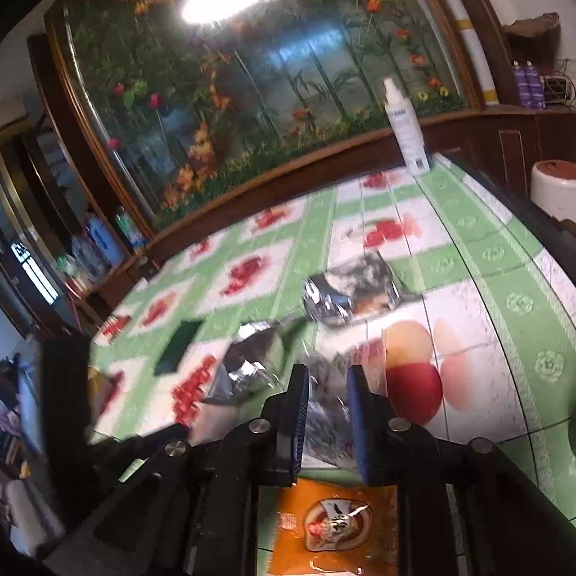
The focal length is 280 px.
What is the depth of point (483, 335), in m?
0.167
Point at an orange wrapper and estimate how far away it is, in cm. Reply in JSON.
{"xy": [329, 528], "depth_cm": 10.7}
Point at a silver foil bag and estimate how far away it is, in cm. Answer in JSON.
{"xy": [362, 288], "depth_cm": 21.9}
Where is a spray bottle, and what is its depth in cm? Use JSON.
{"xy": [399, 107], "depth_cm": 34.3}
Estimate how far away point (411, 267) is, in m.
0.251
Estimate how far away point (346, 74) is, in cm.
89.3
